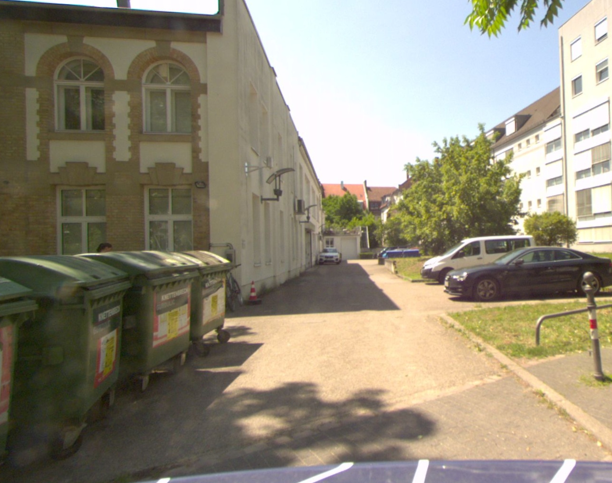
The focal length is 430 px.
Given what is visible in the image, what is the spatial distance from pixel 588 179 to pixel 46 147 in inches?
1282

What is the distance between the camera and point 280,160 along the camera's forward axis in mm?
21152

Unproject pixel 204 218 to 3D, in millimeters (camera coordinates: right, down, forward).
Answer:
(-2476, -605, 12830)

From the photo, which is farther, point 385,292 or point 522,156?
point 522,156

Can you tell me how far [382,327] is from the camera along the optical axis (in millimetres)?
8372

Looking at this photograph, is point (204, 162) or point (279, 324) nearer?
point (279, 324)

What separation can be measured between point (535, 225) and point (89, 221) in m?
27.1

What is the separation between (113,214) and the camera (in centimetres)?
1305

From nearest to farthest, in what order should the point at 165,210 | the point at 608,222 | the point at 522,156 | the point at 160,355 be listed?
the point at 160,355 < the point at 165,210 < the point at 608,222 < the point at 522,156

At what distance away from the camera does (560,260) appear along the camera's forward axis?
33.9 ft

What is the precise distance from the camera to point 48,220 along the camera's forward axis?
13.3 m

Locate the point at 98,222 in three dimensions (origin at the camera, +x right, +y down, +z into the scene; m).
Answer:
(-5.13, -0.48, 13.37)

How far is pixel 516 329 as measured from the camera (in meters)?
6.55

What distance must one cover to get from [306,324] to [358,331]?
1.53 m

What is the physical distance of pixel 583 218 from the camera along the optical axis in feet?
98.6

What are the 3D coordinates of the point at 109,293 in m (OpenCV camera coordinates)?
(-1.68, 0.48, 4.60)

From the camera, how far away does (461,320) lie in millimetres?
7859

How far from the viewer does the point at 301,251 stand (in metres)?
28.3

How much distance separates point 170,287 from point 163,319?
1.38 ft

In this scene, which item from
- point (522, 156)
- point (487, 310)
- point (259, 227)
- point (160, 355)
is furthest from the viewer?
point (522, 156)

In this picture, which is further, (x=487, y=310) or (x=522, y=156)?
(x=522, y=156)

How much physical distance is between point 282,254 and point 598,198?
24097mm

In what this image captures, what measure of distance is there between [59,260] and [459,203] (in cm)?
1761
